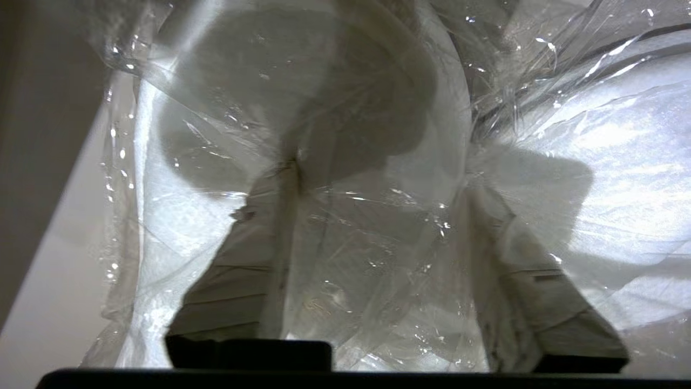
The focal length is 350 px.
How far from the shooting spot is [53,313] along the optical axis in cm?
22.8

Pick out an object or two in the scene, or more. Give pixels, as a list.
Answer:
- white slipper [178, 226]
